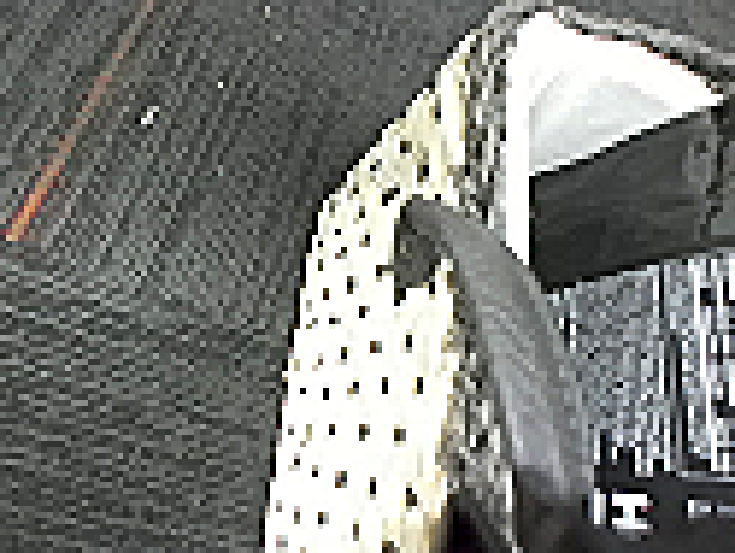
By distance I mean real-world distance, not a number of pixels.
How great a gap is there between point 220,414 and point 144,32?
0.22 m

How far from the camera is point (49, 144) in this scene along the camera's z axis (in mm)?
275

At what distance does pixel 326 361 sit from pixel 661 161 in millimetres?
158

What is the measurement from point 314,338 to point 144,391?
8.8cm

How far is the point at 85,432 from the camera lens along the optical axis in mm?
247

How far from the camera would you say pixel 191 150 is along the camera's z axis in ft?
0.98

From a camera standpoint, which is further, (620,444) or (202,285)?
(202,285)

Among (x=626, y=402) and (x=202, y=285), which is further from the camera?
(x=202, y=285)

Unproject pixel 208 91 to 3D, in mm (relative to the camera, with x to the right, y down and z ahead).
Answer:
(-92, -108, 313)

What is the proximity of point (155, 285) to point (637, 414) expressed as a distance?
0.23 meters

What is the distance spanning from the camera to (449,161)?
0.16 metres

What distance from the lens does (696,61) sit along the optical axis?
191 millimetres

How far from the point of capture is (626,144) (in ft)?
0.70

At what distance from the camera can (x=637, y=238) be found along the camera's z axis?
0.624 ft

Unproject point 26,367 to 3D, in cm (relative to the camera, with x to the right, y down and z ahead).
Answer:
(-15.6, 4.2, 24.6)

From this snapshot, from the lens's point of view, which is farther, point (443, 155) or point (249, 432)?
point (249, 432)

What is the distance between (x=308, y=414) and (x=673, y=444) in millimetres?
146

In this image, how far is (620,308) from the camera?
183 mm

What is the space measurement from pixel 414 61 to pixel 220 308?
0.727 ft

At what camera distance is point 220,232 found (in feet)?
0.96

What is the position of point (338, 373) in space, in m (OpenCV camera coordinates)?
(-0.012, 0.039, 0.212)
